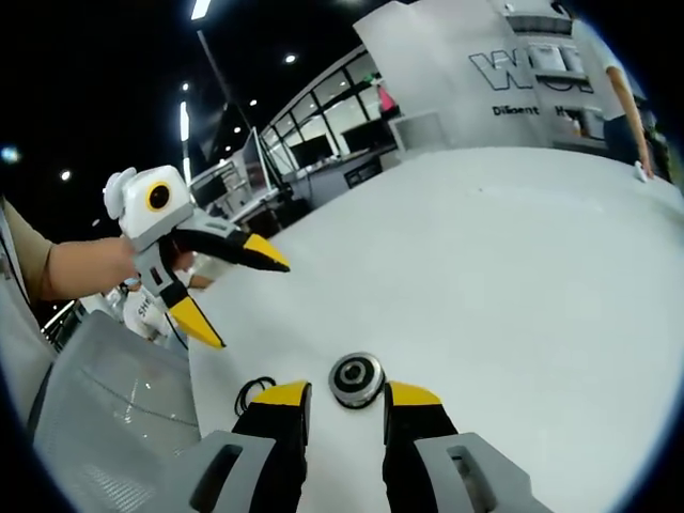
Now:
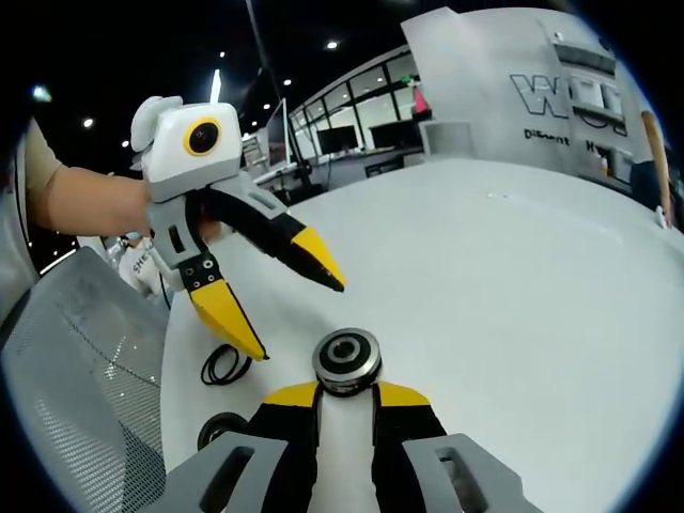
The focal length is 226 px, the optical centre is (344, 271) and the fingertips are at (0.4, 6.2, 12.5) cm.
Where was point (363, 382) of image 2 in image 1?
[372, 396]
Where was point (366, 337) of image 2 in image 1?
[369, 359]
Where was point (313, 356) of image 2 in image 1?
[329, 379]
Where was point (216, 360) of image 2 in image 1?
[246, 393]
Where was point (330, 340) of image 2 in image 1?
[341, 365]
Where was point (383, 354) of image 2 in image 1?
[385, 369]
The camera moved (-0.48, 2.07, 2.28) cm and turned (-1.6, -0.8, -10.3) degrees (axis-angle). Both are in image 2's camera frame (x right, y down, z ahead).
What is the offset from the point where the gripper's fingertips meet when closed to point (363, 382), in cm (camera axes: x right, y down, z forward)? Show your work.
Same point in image 1: (372, 396)
Lens distortion: large, but it has little effect on this depth
Without the rotation = (372, 396) rotated by (1.6, 0.8, 10.3) degrees = (353, 391)
Shift in x = 353 - 363 = -10 px
Pixels from centre = 353 - 344 = 9 px
Depth = (focal length · move right - pixels from centre · move ahead) / shift = (226 · (-0.48) - 9 · 2.28) / (-10) = (-108.48 - 20.52) / (-10) = -129 / (-10) = 12.9 cm
Right of the camera ≈ 1.2 cm
Down from the camera ≈ 7.0 cm
From the fingertips = (right, down, depth) - fingertips = (1.2, 7.0, 12.9) - (0.4, 6.2, 12.5) = (0.8, 0.8, 0.4) cm
Between the fingers? yes
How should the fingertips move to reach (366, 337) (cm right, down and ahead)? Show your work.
Same point in image 1: (369, 359)
Lens distortion: too large to triangulate
Estimated depth ≈ 13.5 cm
Right of the camera = (x - centre x) · depth / focal length = (366 - 344) · 13.5 / 226 = 1.3 cm
Down from the camera = (y - centre y) · depth / focal length = (337 - 271) · 13.5 / 226 = 3.9 cm
From the fingertips = (right, down, depth) - fingertips = (1.3, 3.9, 13.5) - (0.4, 6.2, 12.5) = (0.9, -2.3, 1.0) cm
Between the fingers? no
